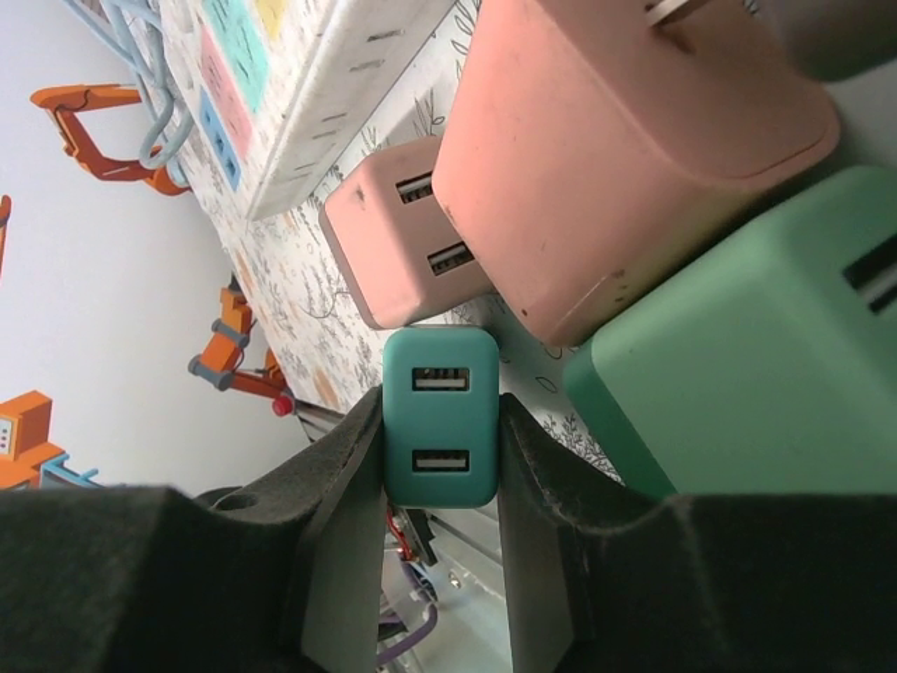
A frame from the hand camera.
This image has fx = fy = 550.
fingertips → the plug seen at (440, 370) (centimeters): 3.1
